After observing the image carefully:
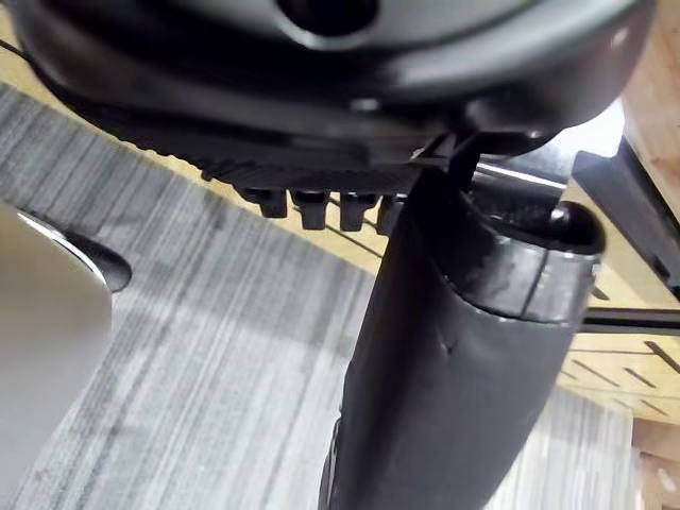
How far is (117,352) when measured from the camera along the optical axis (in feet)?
1.746

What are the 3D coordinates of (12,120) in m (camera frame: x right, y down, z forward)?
(-0.535, -0.236, 0.474)

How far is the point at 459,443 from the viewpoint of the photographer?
0.062m

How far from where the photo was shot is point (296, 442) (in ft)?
2.240

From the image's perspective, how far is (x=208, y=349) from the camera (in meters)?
0.602

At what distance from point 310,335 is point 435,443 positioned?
66.5cm

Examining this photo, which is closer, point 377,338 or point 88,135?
point 377,338

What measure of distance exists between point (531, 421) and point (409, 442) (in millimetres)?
24

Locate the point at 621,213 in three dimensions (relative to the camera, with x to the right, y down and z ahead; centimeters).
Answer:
(21.4, -4.6, 24.8)

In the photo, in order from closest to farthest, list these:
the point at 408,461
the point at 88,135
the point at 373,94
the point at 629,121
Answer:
1. the point at 373,94
2. the point at 408,461
3. the point at 629,121
4. the point at 88,135

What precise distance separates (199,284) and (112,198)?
0.201 meters

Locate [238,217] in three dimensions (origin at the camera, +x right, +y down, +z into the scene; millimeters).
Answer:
(-233, -109, 639)

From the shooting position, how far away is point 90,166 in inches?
20.56

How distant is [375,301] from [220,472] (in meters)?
0.705

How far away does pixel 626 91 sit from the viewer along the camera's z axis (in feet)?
0.501

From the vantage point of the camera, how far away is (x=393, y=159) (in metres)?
0.058

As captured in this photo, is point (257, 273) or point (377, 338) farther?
point (257, 273)

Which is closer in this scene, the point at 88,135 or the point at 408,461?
the point at 408,461

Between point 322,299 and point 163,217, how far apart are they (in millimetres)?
355

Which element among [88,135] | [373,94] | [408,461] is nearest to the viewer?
[373,94]

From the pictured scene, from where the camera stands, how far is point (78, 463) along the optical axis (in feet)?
1.637

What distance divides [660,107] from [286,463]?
77.4cm

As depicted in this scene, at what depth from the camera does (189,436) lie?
58.1 centimetres
